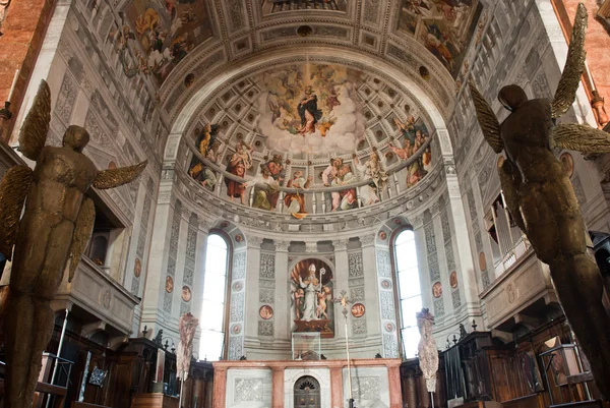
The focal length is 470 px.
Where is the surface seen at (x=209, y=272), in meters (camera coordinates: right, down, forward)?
(-4.05, 2.90, 19.92)

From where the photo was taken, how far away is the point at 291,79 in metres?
22.0

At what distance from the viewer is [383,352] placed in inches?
727

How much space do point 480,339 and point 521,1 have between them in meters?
9.07

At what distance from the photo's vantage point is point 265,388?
15117 mm

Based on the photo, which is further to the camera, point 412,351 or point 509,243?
point 412,351

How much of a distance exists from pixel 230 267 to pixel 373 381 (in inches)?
328

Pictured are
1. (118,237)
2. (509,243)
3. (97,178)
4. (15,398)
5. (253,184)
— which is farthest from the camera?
(253,184)

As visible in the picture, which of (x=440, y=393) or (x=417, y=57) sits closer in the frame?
(x=440, y=393)

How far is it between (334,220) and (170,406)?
37.5ft

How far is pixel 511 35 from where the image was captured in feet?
40.7

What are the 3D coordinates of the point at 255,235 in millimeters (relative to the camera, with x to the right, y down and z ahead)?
(-2236, 1429, 21203)

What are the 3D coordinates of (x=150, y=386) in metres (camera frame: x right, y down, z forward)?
(-4.51, 5.32, 13.68)

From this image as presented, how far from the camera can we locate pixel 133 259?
14.9 metres

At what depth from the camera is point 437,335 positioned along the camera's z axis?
17.0 m

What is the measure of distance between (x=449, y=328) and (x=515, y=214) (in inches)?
484

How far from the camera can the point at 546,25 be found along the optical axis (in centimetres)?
1050

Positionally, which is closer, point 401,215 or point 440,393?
point 440,393

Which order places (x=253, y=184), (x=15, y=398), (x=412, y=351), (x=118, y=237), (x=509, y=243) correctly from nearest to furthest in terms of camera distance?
(x=15, y=398) → (x=509, y=243) → (x=118, y=237) → (x=412, y=351) → (x=253, y=184)

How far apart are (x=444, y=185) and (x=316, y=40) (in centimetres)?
864

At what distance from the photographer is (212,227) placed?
20.5 meters

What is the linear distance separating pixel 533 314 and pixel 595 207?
3389mm

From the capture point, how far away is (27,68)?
9758 mm
